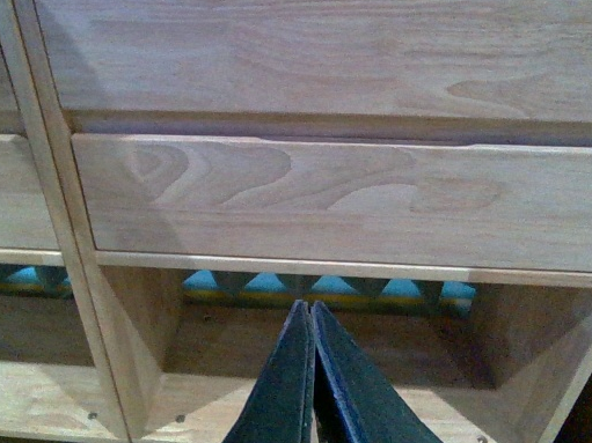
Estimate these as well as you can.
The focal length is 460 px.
Q: Tell me if the spot at pixel <152, 361> is farther away than the spot at pixel <348, 122>.
A: yes
Q: Depth check: which is nearer the camera, the spot at pixel <50, 50> or the spot at pixel <287, 227>?
A: the spot at pixel <50, 50>
Q: depth from camera for the spot at pixel <168, 360>
Use cm.
A: roughly 75.4 cm
Q: Find the depth of the spot at pixel <549, 94>. Use cm.
A: roughly 37.5 cm
Q: Determine whether the spot at pixel <136, 113> is located at a distance greater than 32 cm from the camera.
A: yes
Q: Q: distance between the spot at pixel <152, 361> and the spot at pixel <168, 360>, in cm?
A: roughly 7.0 cm
